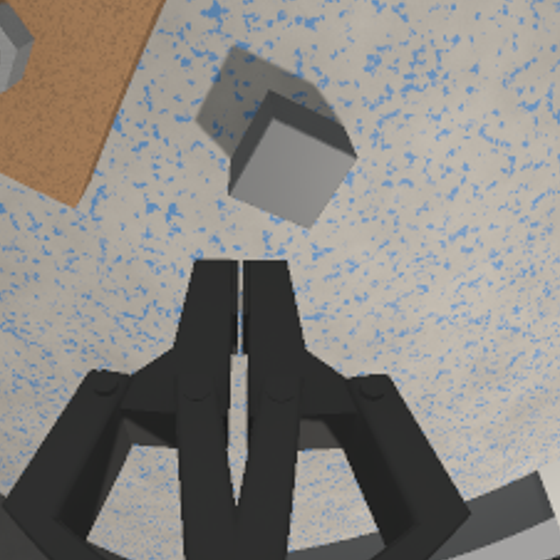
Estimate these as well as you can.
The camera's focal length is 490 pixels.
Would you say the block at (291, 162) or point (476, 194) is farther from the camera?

point (476, 194)

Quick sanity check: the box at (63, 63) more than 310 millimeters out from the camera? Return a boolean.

false

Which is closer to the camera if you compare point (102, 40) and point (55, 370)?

point (102, 40)

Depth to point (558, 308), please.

321 millimeters

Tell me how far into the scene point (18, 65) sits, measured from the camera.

153 millimeters

